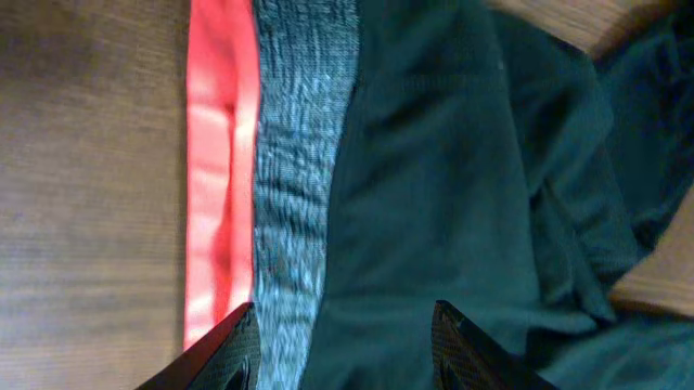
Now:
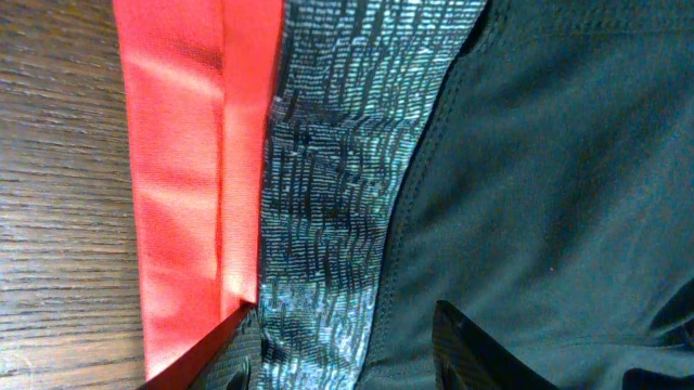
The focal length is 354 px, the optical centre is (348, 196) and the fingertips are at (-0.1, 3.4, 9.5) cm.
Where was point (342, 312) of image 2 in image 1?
[303, 254]
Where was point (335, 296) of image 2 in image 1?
[298, 242]
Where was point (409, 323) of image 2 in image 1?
[349, 267]
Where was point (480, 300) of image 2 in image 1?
[396, 257]
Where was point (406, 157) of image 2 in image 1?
[332, 156]
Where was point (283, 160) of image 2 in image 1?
[264, 158]
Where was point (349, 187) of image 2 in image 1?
[301, 174]
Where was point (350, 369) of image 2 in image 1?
[312, 298]
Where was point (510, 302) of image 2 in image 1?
[419, 261]
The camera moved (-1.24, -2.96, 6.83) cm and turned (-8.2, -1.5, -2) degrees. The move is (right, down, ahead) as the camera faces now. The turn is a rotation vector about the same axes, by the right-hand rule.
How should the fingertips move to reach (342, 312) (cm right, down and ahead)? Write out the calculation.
Same point in image 1: (303, 254)
Lens distortion: small
Corrected for the turn = (303, 254) rotated by (8.2, 1.5, 2) degrees = (312, 201)
Parallax in y = 201 - 312 = -111 px
Pixels from centre = 201 - 196 = 5 px
Depth = (focal length * move down - pixels from centre * move ahead) / parallax = (354 * (-2.96) - 5 * 6.83) / (-111) = (-1047.84 - 34.15) / (-111) = -1081.99 / (-111) = 9.7 cm
Right of the camera = (x - centre x) * depth / focal length = (342 - 348) * 9.7 / 354 = -0.2 cm
Down from the camera = (y - centre y) * depth / focal length = (312 - 196) * 9.7 / 354 = 3.2 cm
Offset = (right, down, depth) - fingertips = (-0.2, 3.2, 9.7) - (-0.1, 3.4, 9.5) = (-0.1, -0.2, 0.2) cm
Between the fingers? yes
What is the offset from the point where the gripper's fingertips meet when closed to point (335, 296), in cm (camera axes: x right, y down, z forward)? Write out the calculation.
Same point in image 1: (298, 242)
Lens distortion: small
Corrected for the turn = (298, 242) rotated by (8.2, 1.5, 2) degrees = (307, 189)
Parallax in y = 189 - 296 = -107 px
Pixels from centre = 189 - 196 = -7 px
Depth = (focal length * move down - pixels from centre * move ahead) / parallax = (354 * (-2.96) - (-7) * 6.83) / (-107) = (-1047.84 - (-47.81)) / (-107) = -1000.03 / (-107) = 9.3 cm
Right of the camera = (x - centre x) * depth / focal length = (335 - 348) * 9.3 / 354 = -0.3 cm
Down from the camera = (y - centre y) * depth / focal length = (296 - 196) * 9.3 / 354 = 2.6 cm
Offset = (right, down, depth) - fingertips = (-0.3, 2.6, 9.3) - (-0.1, 3.4, 9.5) = (-0.2, -0.8, -0.2) cm
Between the fingers? yes
